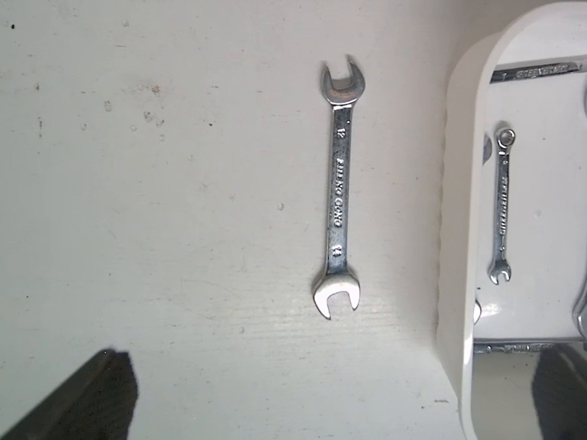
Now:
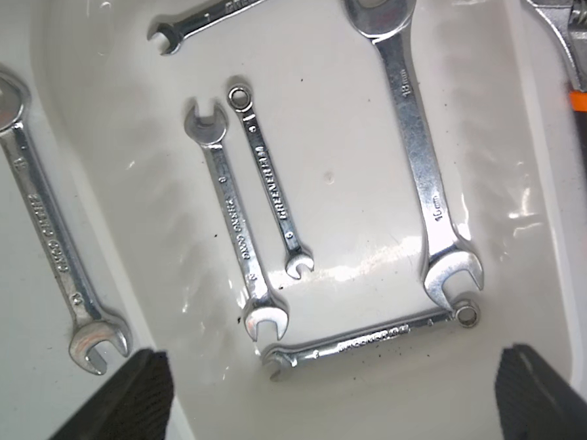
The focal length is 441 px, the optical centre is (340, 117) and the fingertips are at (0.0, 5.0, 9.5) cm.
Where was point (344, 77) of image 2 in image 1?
[569, 146]
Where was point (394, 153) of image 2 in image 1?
[584, 211]
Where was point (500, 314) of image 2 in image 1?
out of view
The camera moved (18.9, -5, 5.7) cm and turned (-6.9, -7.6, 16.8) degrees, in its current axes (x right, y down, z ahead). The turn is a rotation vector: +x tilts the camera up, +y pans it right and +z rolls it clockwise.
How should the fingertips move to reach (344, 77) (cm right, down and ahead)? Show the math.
Same point in image 1: (569, 146)
Lens distortion: small
Without the rotation = (569, 146) rotated by (6.9, 7.6, -16.8) degrees = (641, 11)
Parallax in x = 641 - 344 = 297 px
Pixels from centre = 641 - 340 = 301 px
Depth = (focal length * move right - pixels from centre * move ahead) / parallax = (441 * 18.9 - 301 * 5.7) / 297 = (8334.9 - 1715.7) / 297 = 6619.2 / 297 = 22.3 cm
Right of the camera = (x - centre x) * depth / focal length = (344 - 340) * 22.3 / 441 = 0.2 cm
Down from the camera = (y - centre y) * depth / focal length = (77 - 117) * 22.3 / 441 = -2.0 cm
From the fingertips = (right, down, depth) - fingertips = (0.2, -2.0, 22.3) - (0.0, 5.0, 9.5) = (0.2, -7.0, 12.8) cm
Is that point where the fingertips would close? no
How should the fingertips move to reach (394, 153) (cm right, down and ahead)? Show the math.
Same point in image 1: (584, 211)
Lens distortion: small
Without the rotation = (584, 211) rotated by (6.9, 7.6, -16.8) degrees = (674, 74)
Parallax in x = 674 - 394 = 280 px
Pixels from centre = 674 - 340 = 334 px
Depth = (focal length * move right - pixels from centre * move ahead) / parallax = (441 * 18.9 - 334 * 5.7) / 280 = (8334.9 - 1903.8) / 280 = 6431.1 / 280 = 23.0 cm
Right of the camera ~ 2.8 cm
Down from the camera ~ 1.7 cm
From the fingertips = (right, down, depth) - fingertips = (2.8, 1.7, 23.0) - (0.0, 5.0, 9.5) = (2.8, -3.3, 13.5) cm
Is that point where the fingertips would close? no
